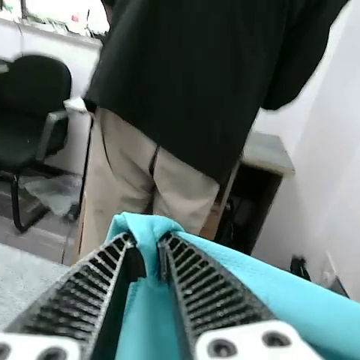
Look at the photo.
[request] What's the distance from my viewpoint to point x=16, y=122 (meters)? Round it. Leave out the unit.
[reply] 1.8
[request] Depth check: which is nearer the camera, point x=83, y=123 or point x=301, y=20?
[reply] point x=301, y=20
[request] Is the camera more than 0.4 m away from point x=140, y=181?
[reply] yes
